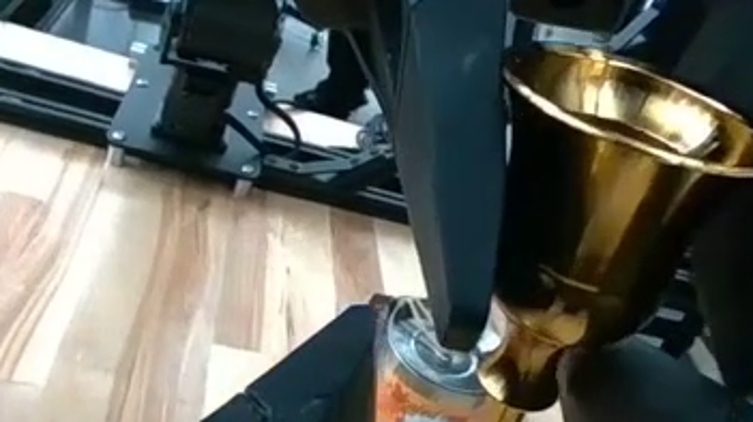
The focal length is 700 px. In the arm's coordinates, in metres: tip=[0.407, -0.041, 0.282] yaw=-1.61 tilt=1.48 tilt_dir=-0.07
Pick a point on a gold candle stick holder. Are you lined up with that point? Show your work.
Gold candle stick holder: at (640, 161)
Where the gripper would land, going straight down: (472, 351)
Gap right in the image: about -0.002 m
Gap up in the image: about -0.024 m, ignoring height (the point only appears above the landing spot because of the viewpoint)
Image right, in the arm's axes = (cos(yaw), sin(yaw)) = (cos(-1.61), sin(-1.61)) = (-0.039, -0.999)
Image up, in the arm's axes = (-sin(yaw), cos(yaw)) = (0.999, -0.039)
Move = gap right * image right + gap up * image up = -0.002 * (-0.039, -0.999) + (-0.024) * (0.999, -0.039) = (-0.024, 0.003) m
Goal = tip + move = (0.407, -0.041) + (-0.024, 0.003) = (0.383, -0.038) m
Length of the move = sqrt((-0.024)^2 + 0.003^2) = 0.024 m
Lined up (within 0.02 m)? 0.024 >= 0.02, so no
